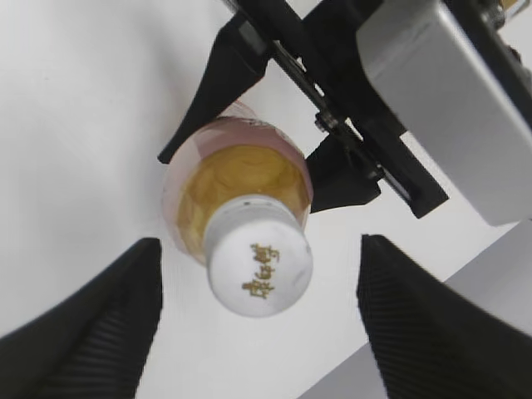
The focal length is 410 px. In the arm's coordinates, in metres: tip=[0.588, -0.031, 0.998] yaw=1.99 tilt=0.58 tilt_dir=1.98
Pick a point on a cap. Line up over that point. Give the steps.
Cap: pixel (255, 245)
Going straight down, the gripper lands at: (263, 270)
Error right in the picture: about -0.004 m
Error up in the picture: about 0.010 m
Picture right, in the arm's axes = (cos(yaw), sin(yaw)) = (cos(1.99), sin(1.99)) = (-0.407, 0.913)
Picture up, in the arm's axes = (-sin(yaw), cos(yaw)) = (-0.913, -0.407)
Move = error right * picture right + error up * picture up = -0.004 * (-0.407, 0.913) + 0.010 * (-0.913, -0.407) = (-0.008, -0.008) m
New position = tip + move = (0.588, -0.031) + (-0.008, -0.008) = (0.580, -0.039) m
Distance to move = sqrt((-0.008)^2 + (-0.008)^2) = 0.011 m
Already lined up (within 0.02 m)? 0.011 < 0.02, so yes
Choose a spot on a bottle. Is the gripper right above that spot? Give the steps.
Bottle: pixel (237, 197)
Going straight down, the gripper lands at: (263, 270)
Error right in the picture: about 0.004 m
Error up in the picture: about 0.012 m
Picture right, in the arm's axes = (cos(yaw), sin(yaw)) = (cos(1.99), sin(1.99)) = (-0.407, 0.913)
Picture up, in the arm's axes = (-sin(yaw), cos(yaw)) = (-0.913, -0.407)
Move = error right * picture right + error up * picture up = 0.004 * (-0.407, 0.913) + 0.012 * (-0.913, -0.407) = (-0.013, -0.001) m
New position = tip + move = (0.588, -0.031) + (-0.013, -0.001) = (0.575, -0.032) m
Distance to move = sqrt((-0.013)^2 + (-0.001)^2) = 0.013 m
Lined up (within 0.02 m)? 0.013 < 0.02, so yes
